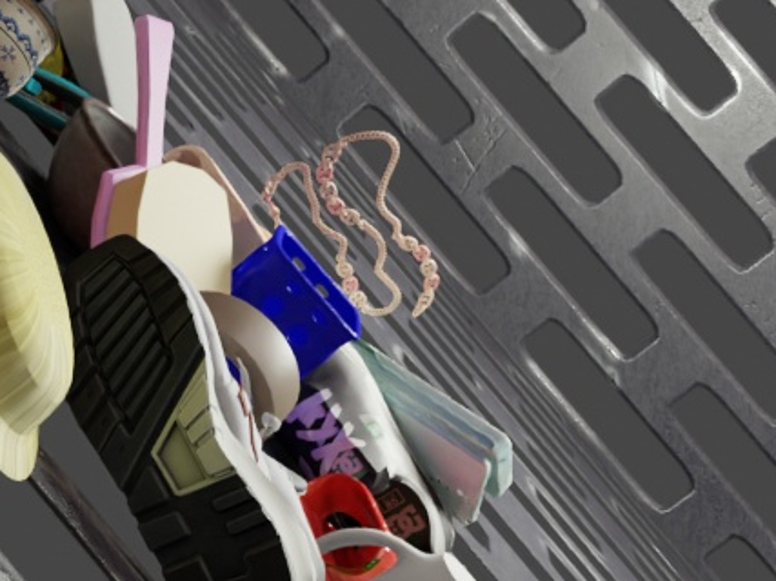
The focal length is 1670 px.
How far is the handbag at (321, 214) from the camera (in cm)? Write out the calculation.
Endpoints: (185, 144), (392, 316)
Real size ≈ 21.4 cm
Apparent size = √((392 − 185)² + (316 − 144)²) = 269 px
Distance from the camera = focal length × real size ÷ apparent size = 1670 × 21.4 ÷ 269 = 132.9 cm
